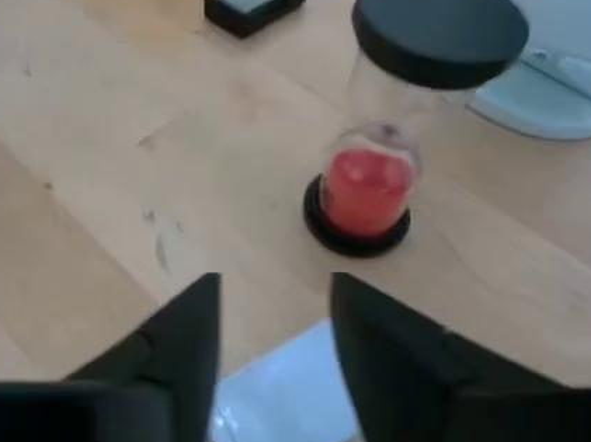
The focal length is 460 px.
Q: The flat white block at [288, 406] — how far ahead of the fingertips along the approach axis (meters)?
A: Around 0.015 meters forward.
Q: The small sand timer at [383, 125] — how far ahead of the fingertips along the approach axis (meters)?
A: Around 0.050 meters forward.
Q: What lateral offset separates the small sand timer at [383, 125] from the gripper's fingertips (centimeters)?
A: Looks like 3.8 centimeters to the right.
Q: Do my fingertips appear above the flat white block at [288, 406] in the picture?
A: Yes.
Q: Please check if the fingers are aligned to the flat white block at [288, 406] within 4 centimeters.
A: No
